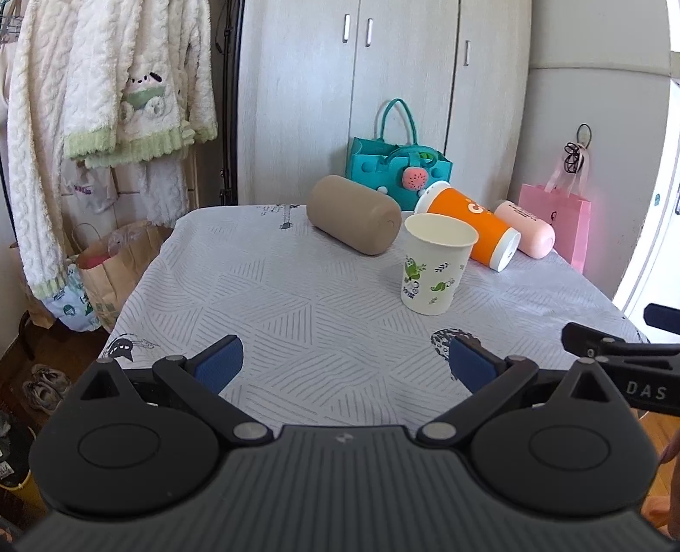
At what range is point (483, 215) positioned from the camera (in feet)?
1.263

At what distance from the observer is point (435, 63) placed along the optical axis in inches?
34.17

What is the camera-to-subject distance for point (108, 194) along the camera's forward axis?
3.150 ft

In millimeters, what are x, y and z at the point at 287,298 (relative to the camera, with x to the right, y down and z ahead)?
(-50, 22, 304)

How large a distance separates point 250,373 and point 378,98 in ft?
3.132

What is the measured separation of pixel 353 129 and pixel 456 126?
38.0 centimetres

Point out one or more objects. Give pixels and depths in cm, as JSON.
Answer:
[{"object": "orange cup", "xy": [486, 230], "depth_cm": 37.5}, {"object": "grey patterned cloth", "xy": [296, 298], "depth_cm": 30.6}, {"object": "brown paper bag", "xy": [110, 272], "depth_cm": 75.9}, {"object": "tan cup", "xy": [354, 214], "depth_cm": 36.7}, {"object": "pink cup", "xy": [526, 227], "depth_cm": 42.8}, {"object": "teal felt bag", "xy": [395, 169], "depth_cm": 84.6}]

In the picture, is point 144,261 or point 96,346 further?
point 96,346

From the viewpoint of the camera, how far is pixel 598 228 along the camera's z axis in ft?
2.405

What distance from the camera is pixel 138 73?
466 millimetres

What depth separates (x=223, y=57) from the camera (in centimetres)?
95.2

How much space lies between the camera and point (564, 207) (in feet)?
2.651

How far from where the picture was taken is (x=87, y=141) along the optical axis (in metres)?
0.410

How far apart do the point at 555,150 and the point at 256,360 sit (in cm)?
119.1

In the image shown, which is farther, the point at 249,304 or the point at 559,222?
the point at 559,222

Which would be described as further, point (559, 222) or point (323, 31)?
point (559, 222)

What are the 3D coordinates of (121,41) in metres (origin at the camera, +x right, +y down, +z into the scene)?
(-0.421, -0.442, 0.379)

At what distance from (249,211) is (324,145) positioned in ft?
1.914
